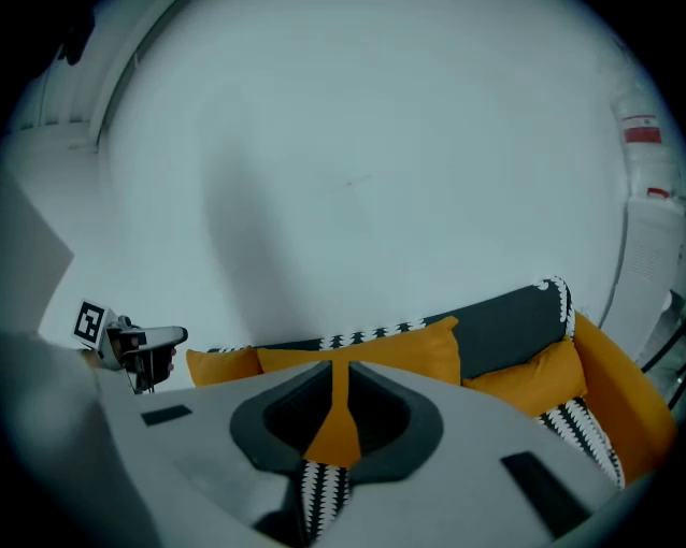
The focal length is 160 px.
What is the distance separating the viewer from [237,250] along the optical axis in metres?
0.427

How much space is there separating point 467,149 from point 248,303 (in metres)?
0.713

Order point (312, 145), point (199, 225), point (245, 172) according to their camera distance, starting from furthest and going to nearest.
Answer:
point (199, 225), point (245, 172), point (312, 145)

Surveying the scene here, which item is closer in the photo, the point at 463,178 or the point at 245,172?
the point at 463,178

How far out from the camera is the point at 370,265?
0.370m

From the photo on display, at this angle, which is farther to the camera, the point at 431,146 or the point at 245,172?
the point at 245,172

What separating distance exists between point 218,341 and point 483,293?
1.042 metres

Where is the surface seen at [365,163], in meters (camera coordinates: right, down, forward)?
(0.044, -0.222, 0.291)

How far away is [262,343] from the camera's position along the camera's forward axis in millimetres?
557

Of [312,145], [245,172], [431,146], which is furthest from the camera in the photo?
[245,172]

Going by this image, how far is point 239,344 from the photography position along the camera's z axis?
1.970 ft

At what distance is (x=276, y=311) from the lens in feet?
1.572

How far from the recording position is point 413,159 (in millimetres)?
270

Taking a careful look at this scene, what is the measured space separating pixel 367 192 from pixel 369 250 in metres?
0.124

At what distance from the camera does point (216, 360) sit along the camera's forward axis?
45.2 centimetres

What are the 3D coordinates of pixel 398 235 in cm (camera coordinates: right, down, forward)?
(11.8, -8.2, 33.4)

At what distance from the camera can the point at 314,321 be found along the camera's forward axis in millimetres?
464

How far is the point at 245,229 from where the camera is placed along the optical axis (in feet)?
1.298

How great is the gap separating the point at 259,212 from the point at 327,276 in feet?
0.780

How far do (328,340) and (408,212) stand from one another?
15.51 inches

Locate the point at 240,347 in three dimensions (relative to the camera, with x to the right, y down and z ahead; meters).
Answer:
(-0.443, 0.316, 0.597)

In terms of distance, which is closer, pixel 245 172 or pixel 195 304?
pixel 245 172

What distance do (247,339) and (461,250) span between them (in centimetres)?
76.0
